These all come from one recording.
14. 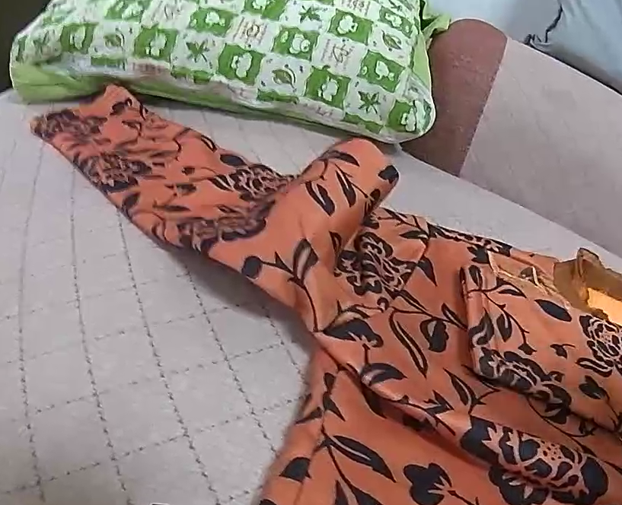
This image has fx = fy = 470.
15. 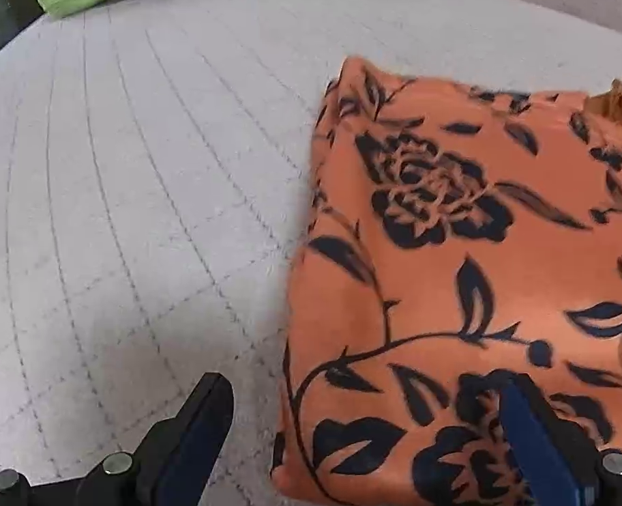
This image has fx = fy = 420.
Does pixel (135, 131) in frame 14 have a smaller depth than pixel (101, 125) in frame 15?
No.
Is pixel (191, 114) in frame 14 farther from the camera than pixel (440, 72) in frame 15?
Yes.
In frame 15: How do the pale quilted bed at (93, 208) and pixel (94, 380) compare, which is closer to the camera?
Pixel (94, 380).
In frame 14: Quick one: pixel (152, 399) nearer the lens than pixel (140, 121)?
Yes.
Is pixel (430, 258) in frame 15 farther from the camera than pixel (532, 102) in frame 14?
No.
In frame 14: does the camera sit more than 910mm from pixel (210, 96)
No.
